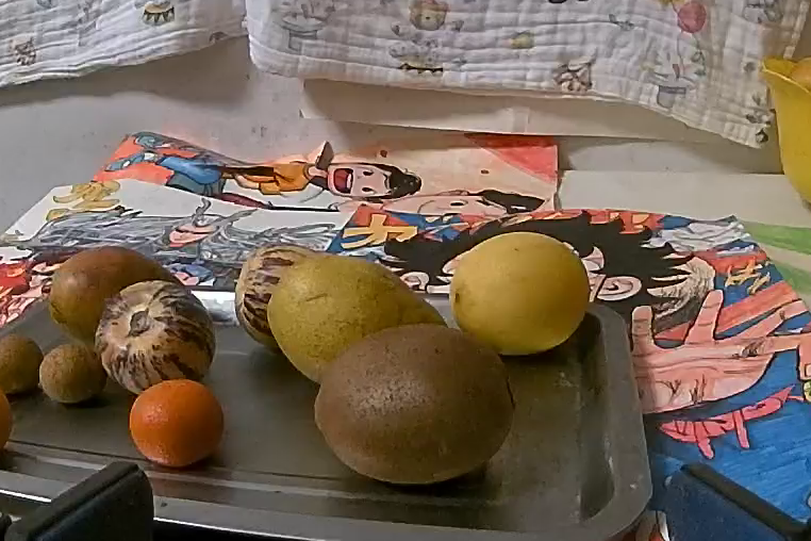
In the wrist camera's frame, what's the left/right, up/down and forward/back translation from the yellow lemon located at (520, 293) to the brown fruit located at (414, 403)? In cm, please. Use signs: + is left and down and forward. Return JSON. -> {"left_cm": 4.5, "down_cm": 3.2, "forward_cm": -9.0}
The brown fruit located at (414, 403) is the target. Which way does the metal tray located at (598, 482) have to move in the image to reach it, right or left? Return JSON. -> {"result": "left"}
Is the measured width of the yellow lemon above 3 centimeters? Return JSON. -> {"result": true}
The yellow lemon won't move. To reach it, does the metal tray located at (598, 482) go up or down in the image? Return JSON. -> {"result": "up"}
